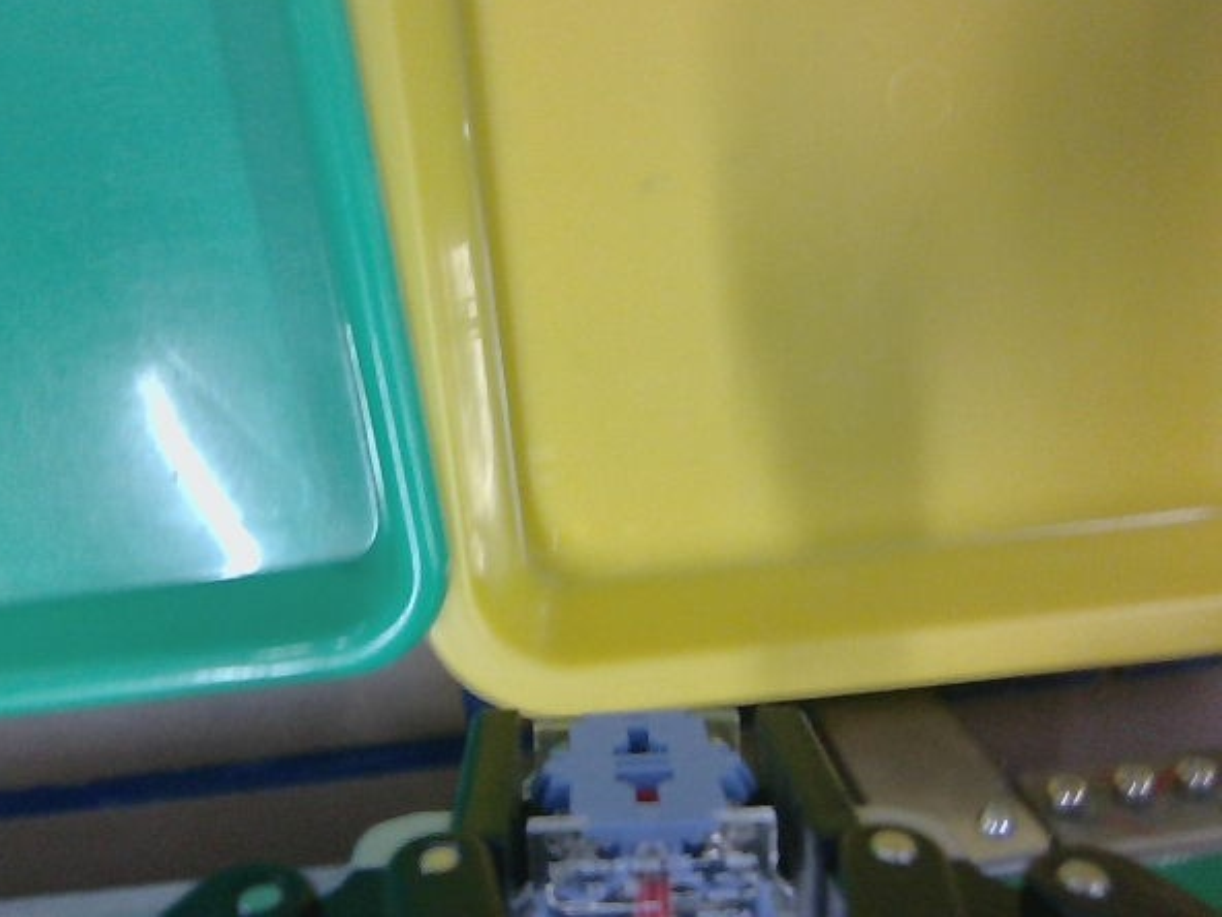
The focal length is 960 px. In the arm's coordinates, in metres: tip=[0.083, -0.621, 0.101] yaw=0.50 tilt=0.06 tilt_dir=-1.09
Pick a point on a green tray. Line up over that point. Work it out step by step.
Green tray: at (170, 494)
Where the gripper would land: (636, 767)
Offset right in the image ≈ -0.114 m
Offset up in the image ≈ 0.026 m
Image right, in the arm's axes = (cos(yaw), sin(yaw)) = (cos(0.50), sin(0.50)) = (0.878, 0.479)
Image up, in the arm's axes = (-sin(yaw), cos(yaw)) = (-0.479, 0.878)
Move = offset right × image right + offset up × image up = -0.114 × (0.878, 0.479) + 0.026 × (-0.479, 0.878) = (-0.113, -0.032) m
Target = tip + move = (0.083, -0.621) + (-0.113, -0.032) = (-0.030, -0.653) m
Length of the move = √((-0.113)² + (-0.032)²) = 0.117 m
Lined up already (within 0.02 m)? 0.117 ≥ 0.02, so no
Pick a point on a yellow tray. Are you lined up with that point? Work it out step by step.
Yellow tray: at (812, 234)
Where the gripper would land: (636, 767)
Offset right in the image ≈ 0.050 m
Offset up in the image ≈ 0.088 m
Image right, in the arm's axes = (cos(yaw), sin(yaw)) = (cos(0.50), sin(0.50)) = (0.878, 0.479)
Image up, in the arm's axes = (-sin(yaw), cos(yaw)) = (-0.479, 0.878)
Move = offset right × image right + offset up × image up = 0.050 × (0.878, 0.479) + 0.088 × (-0.479, 0.878) = (0.002, 0.101) m
Target = tip + move = (0.083, -0.621) + (0.002, 0.101) = (0.085, -0.520) m
Length of the move = √(0.002² + 0.101²) = 0.101 m
Lined up (within 0.02 m)? 0.101 ≥ 0.02, so no
